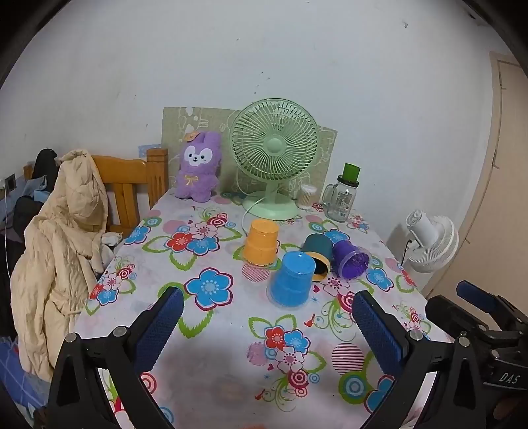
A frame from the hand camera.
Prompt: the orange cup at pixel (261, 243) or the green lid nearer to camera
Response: The orange cup

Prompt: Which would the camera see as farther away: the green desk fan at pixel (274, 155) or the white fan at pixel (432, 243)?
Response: The white fan

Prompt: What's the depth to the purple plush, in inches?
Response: ~21.8 inches

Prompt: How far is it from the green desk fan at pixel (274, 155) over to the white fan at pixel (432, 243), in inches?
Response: ~30.1 inches

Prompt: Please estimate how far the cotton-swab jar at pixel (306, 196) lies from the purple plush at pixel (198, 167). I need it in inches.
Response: ~14.1 inches

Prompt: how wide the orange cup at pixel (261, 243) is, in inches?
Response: ~2.4 inches

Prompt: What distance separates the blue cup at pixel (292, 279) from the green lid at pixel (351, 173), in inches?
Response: ~17.1 inches

